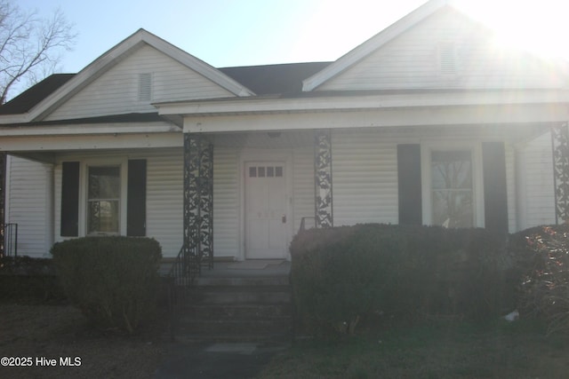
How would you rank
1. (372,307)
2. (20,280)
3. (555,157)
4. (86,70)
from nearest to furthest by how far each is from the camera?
(372,307)
(555,157)
(20,280)
(86,70)

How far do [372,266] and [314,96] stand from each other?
3.81 m

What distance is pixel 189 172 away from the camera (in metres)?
8.31

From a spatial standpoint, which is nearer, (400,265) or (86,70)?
(400,265)

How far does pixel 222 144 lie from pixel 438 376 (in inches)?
272

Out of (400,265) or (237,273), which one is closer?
(400,265)

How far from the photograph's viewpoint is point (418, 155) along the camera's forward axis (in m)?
9.88

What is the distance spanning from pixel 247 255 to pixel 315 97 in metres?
4.11

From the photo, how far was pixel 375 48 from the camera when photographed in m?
10.4

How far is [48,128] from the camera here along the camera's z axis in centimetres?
961

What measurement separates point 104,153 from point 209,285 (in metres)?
5.00

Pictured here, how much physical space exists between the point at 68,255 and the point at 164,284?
1.66 m

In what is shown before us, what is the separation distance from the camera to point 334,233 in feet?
21.5

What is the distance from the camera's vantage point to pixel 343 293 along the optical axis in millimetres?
6098

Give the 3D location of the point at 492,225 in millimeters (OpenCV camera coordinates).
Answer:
(4182, 731, 9602)

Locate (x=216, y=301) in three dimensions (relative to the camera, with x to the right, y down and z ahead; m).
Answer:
(-1.06, 1.75, 7.49)

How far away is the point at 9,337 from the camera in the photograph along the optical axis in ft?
23.5

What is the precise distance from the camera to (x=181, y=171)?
35.7 feet

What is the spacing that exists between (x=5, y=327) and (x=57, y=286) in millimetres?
1725

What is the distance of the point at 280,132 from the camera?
8.79 meters

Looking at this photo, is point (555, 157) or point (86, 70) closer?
point (555, 157)

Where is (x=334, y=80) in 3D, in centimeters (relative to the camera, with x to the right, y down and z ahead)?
(110, -240, 1049)

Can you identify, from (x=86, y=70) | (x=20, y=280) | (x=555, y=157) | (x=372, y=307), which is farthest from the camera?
(x=86, y=70)
